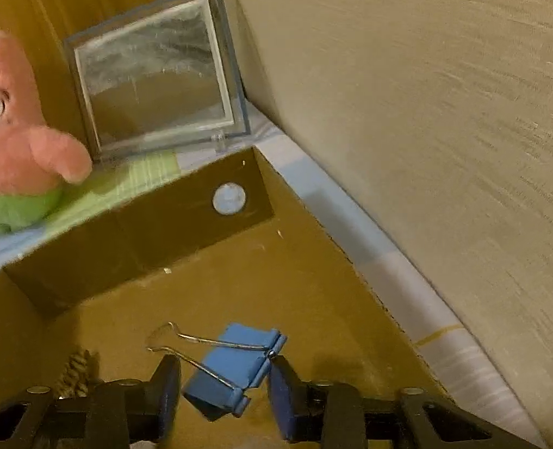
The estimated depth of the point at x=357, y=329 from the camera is 0.203 meters.
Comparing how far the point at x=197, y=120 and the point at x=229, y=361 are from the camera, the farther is the point at x=197, y=120.
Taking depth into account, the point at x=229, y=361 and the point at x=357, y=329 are 0.095 meters apart.
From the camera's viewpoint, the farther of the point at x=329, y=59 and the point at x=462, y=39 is the point at x=329, y=59.
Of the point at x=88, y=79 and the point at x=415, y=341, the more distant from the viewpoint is the point at x=88, y=79.
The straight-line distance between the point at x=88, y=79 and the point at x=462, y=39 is 0.442 meters.
